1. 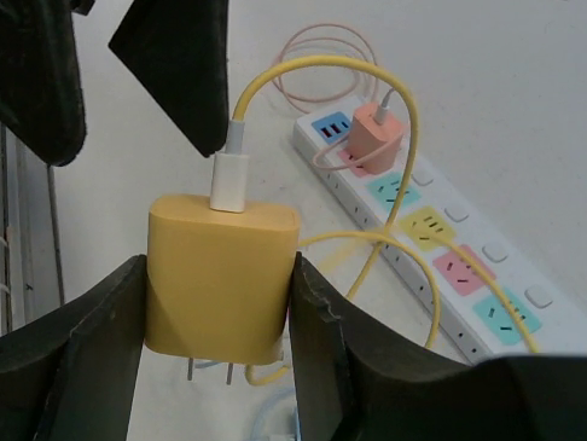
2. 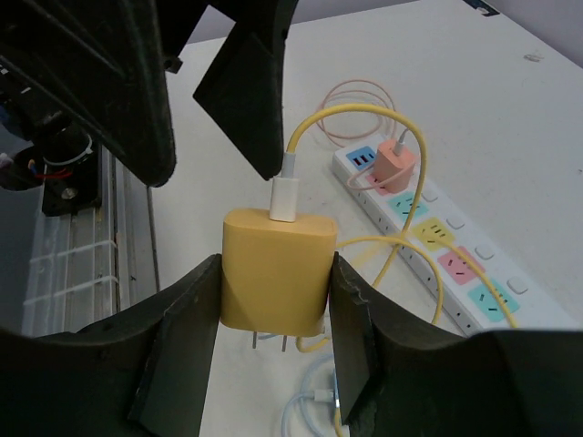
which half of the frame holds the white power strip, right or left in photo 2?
right
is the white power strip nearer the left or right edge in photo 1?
right
